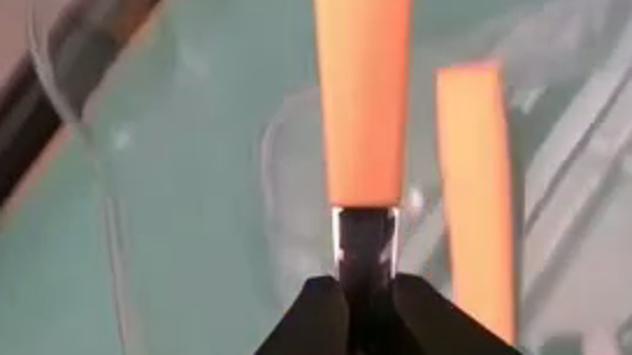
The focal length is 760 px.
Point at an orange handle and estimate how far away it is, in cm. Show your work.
Position in the image: (472, 100)
Endpoints: (446, 207), (511, 201)
Size in pixels = √((511 - 446)² + (207 - 201)²) = 65 px
True size ≈ 1.8 cm
Distance from the camera = focal length · true size / size in pixels = 760 · 1.8 / 65 = 21.0 cm
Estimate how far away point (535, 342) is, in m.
0.214
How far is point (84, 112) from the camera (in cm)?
29.1
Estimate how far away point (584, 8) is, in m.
0.234
